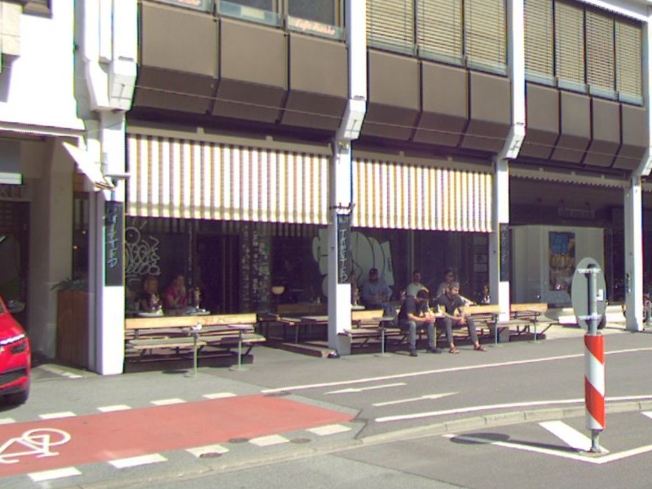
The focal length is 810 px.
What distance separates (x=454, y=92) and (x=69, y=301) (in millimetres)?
7620

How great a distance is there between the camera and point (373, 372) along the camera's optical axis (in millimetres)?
11904

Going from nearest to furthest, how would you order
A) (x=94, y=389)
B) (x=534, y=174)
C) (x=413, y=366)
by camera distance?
(x=94, y=389)
(x=413, y=366)
(x=534, y=174)

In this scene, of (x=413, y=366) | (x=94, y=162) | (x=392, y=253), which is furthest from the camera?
(x=392, y=253)

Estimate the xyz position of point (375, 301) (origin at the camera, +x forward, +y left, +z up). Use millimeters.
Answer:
(17100, -1069, -1167)

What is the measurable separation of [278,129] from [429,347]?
14.9 feet

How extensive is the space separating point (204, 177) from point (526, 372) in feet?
19.0

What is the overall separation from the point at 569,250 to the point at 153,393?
1534cm

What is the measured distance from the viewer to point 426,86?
14.9 metres

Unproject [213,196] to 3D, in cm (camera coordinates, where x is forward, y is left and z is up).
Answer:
(1321, 173, 73)

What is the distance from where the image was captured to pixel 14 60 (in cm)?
1188

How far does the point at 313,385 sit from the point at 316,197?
438cm

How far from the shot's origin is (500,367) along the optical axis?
12.2 m

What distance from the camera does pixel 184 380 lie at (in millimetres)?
11533

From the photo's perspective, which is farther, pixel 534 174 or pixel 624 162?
pixel 624 162

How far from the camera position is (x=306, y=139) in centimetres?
1449

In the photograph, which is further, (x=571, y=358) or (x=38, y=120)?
(x=571, y=358)

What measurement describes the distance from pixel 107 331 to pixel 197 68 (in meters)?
3.96

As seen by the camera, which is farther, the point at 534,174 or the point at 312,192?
the point at 534,174

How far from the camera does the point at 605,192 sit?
22218mm

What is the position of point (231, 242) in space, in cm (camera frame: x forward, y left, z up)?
(1668, 183, 4)

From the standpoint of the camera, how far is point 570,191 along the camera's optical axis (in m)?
21.4

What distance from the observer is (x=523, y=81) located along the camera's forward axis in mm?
16148
